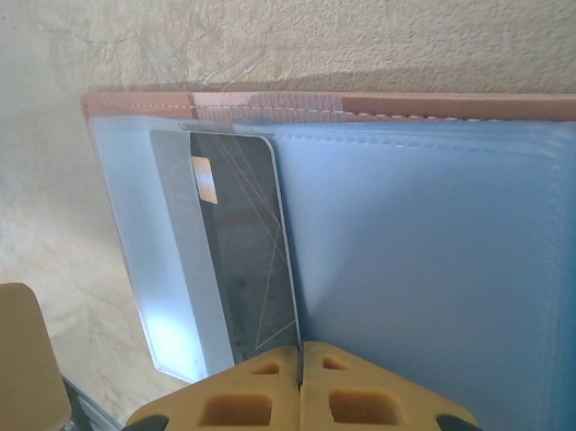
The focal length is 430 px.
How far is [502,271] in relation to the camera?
64mm

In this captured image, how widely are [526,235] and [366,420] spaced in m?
0.041

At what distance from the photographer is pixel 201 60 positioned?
0.099 metres

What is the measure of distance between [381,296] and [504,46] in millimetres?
46

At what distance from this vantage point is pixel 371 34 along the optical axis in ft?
0.230

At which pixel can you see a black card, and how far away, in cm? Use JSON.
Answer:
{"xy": [243, 247], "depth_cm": 9.5}

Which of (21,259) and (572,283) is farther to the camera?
(21,259)

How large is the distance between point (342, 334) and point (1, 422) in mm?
71

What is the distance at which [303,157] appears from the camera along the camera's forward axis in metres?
0.079

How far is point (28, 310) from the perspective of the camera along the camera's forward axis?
10.2 centimetres

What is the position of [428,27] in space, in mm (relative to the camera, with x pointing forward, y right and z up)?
(64, 21, 28)

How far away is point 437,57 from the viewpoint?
65 millimetres

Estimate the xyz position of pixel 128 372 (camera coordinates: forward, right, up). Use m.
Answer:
(0.244, -0.089, -0.088)

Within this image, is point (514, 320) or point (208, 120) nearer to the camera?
point (514, 320)

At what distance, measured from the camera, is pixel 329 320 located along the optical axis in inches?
3.56

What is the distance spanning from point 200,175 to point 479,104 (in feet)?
0.197

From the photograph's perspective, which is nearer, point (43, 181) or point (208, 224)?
point (208, 224)

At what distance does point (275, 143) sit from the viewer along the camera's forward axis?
3.27 inches
